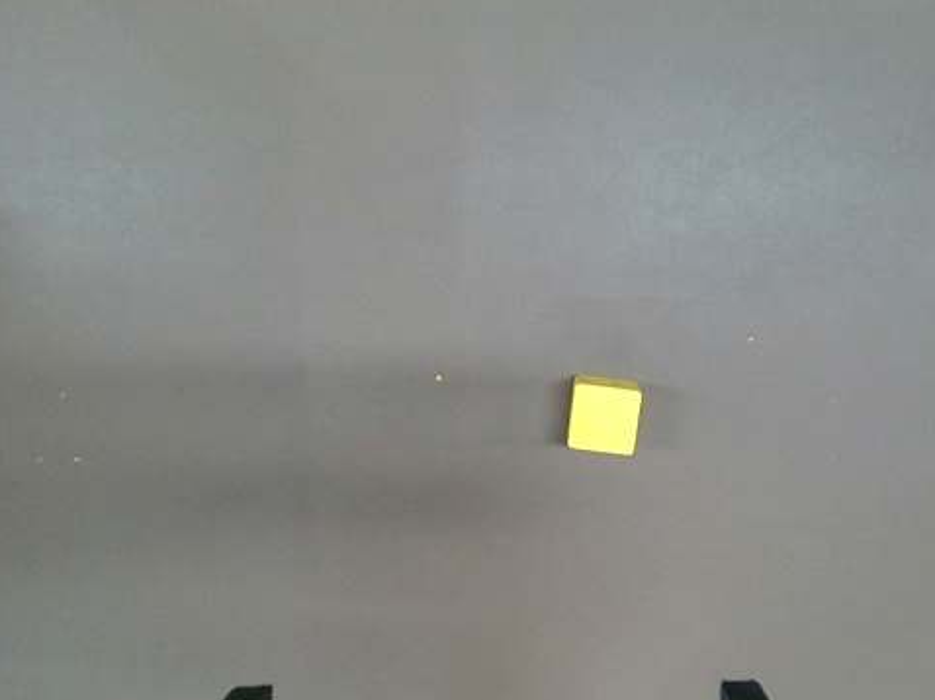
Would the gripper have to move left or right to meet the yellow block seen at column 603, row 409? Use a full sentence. Relative to my fingers, the yellow block seen at column 603, row 409 is on my right.
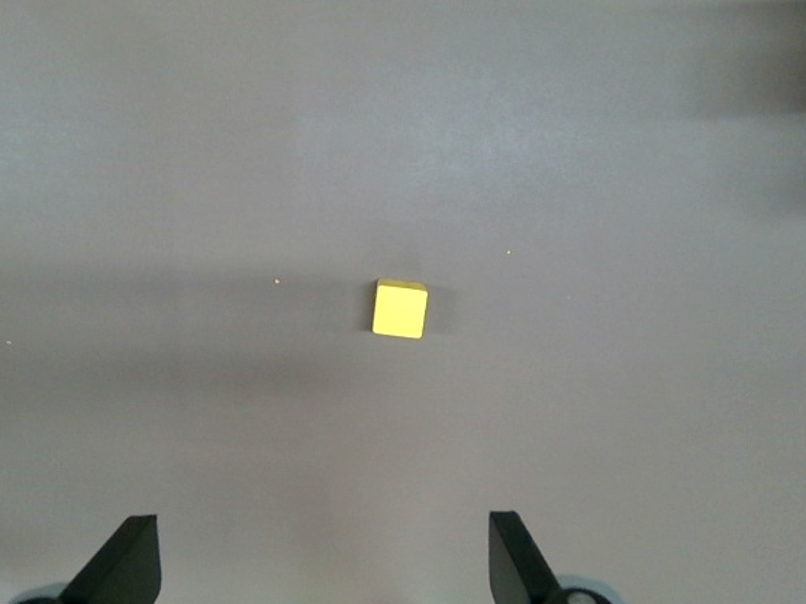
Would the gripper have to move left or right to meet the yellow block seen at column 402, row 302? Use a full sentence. Relative to my fingers, the yellow block seen at column 402, row 302 is on my right.
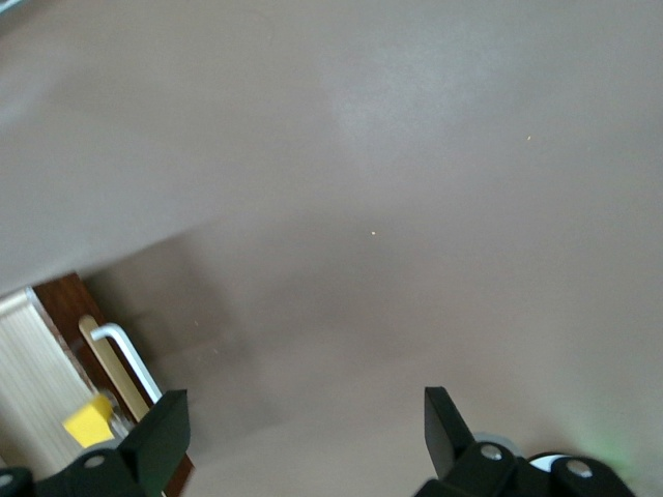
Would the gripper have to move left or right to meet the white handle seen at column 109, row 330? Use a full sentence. Relative to my fingers, the white handle seen at column 109, row 330 is on my left.
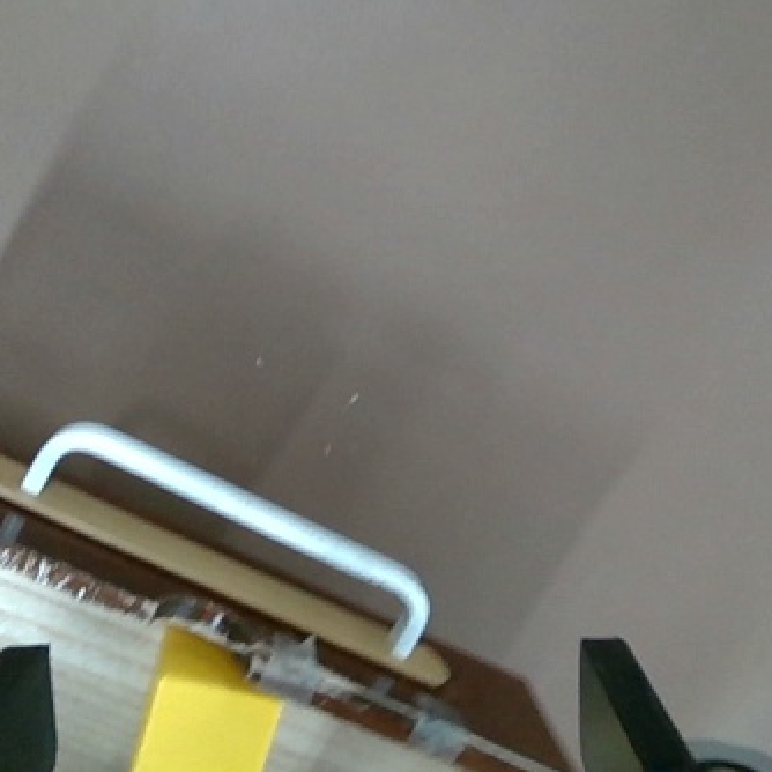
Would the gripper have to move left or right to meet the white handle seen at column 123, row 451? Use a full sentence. Relative to my fingers, the white handle seen at column 123, row 451 is on my left.
